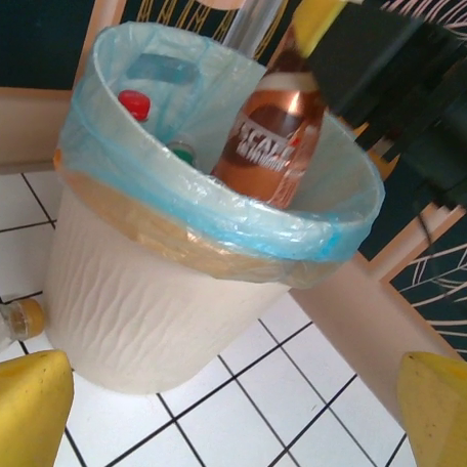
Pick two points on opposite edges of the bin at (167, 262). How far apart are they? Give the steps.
Real size: about 20.5 cm
Edges: (57, 171), (318, 280)
Size in pixels = sqrt((318 - 57)^2 + (280 - 171)^2) = 283 px
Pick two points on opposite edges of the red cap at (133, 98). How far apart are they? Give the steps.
Real size: about 2.9 cm
Edges: (125, 90), (148, 113)
Size in pixels = sqrt((148 - 125)^2 + (113 - 90)^2) = 33 px
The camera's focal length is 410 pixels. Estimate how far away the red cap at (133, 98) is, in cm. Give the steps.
Distance = focal length * real size / size in pixels = 410 * 2.9 / 33 = 36.0 cm
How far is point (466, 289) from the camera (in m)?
0.554
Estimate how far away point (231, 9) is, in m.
0.655
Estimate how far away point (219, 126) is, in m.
0.456
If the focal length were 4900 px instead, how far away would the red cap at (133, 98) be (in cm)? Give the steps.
Distance = focal length * real size / size in pixels = 4900 * 2.9 / 33 = 430.6 cm
